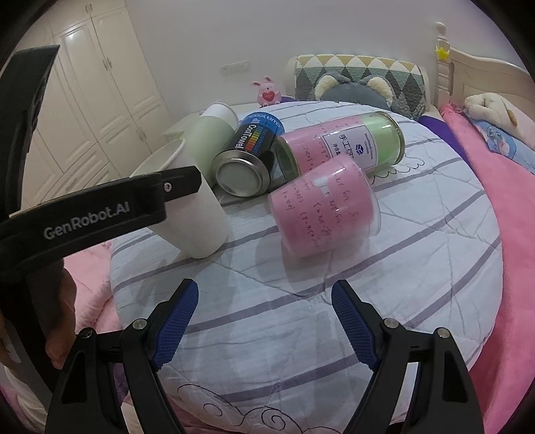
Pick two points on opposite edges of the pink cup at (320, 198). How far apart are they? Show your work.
Physical size ≈ 5.4 cm
Opposite edges: (310, 171), (339, 244)
Size in pixels = sqrt((339 - 310)^2 + (244 - 171)^2) = 79 px
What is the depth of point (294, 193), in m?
0.132
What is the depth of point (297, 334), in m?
0.121
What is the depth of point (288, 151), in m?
0.166
